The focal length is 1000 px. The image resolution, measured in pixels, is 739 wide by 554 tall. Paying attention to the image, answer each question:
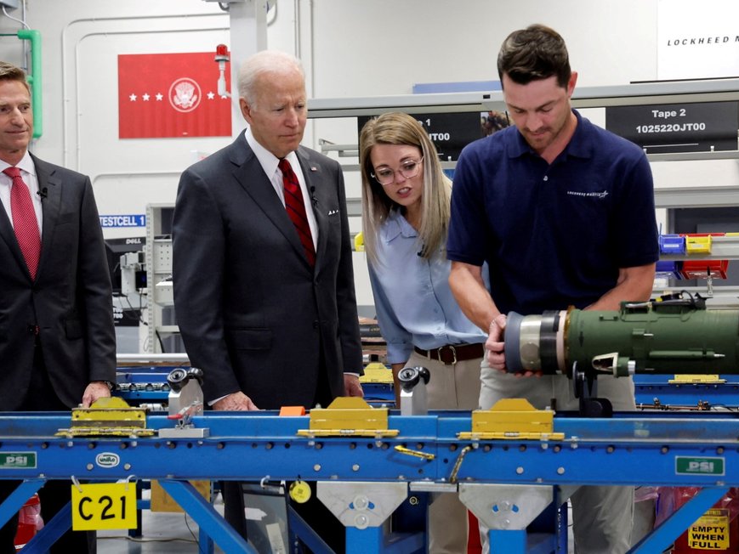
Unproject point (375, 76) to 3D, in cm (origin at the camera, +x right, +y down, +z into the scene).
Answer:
(5, -183, 911)

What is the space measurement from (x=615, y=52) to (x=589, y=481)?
292 inches

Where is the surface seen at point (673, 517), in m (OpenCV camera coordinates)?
(0.55, 0.44, 1.83)

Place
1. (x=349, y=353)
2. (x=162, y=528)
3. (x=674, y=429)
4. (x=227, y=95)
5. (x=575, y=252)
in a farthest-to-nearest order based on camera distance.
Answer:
(x=227, y=95), (x=162, y=528), (x=349, y=353), (x=575, y=252), (x=674, y=429)

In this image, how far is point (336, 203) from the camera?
105 inches

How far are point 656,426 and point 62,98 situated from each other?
9.14 meters

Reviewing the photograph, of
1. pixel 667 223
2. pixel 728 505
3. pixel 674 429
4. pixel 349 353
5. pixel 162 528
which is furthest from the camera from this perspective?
pixel 667 223

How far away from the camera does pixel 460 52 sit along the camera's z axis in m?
8.93

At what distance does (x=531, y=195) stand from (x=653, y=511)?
75.5 inches

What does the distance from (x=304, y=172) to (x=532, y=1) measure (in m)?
6.75

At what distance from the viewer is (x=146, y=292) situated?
271 inches

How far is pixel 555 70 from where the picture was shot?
2.07m

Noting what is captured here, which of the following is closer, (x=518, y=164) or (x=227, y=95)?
(x=518, y=164)

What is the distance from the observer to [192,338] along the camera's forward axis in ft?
7.81

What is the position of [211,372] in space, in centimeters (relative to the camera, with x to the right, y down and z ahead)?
(-37, 23, 237)

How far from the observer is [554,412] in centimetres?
185

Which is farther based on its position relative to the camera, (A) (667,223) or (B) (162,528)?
(A) (667,223)

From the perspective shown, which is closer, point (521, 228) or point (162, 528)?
point (521, 228)

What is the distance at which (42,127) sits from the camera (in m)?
9.95

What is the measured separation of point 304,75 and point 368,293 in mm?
6664

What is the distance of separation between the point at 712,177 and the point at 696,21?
1.29 meters

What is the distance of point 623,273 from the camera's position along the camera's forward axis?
221cm

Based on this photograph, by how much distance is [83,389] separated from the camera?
2.72 m
